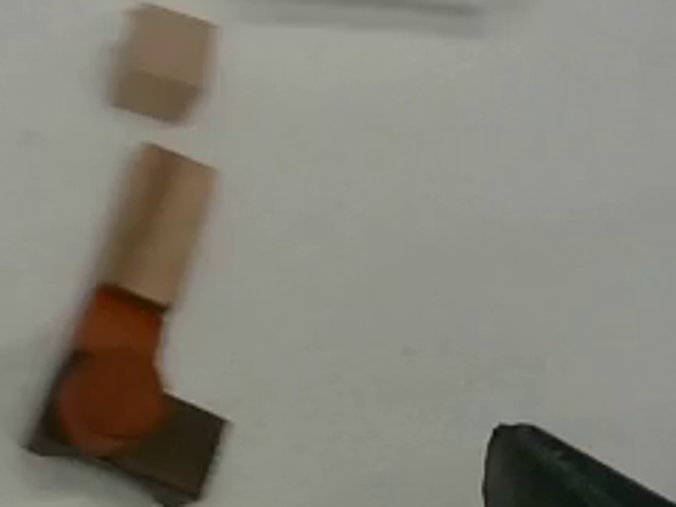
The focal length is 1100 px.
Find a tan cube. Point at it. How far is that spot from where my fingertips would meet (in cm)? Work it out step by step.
Where the fingertips would meet: at (143, 500), depth ≈ 14.8 cm
Tan cube: at (164, 69), depth ≈ 40.5 cm
Forward = object depth − fingertip depth = 40.5 − 14.8 = 25.7 cm
Right of the fingertips ≈ -0.6 cm
Down from the fingertips ≈ -11.6 cm
Distance = √(forward² + right² + down²) = √(25.7² + (-0.6)² + (-11.6)²) = 28.2 cm
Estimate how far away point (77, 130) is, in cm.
41.9
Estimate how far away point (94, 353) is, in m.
0.362
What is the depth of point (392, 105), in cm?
47.0
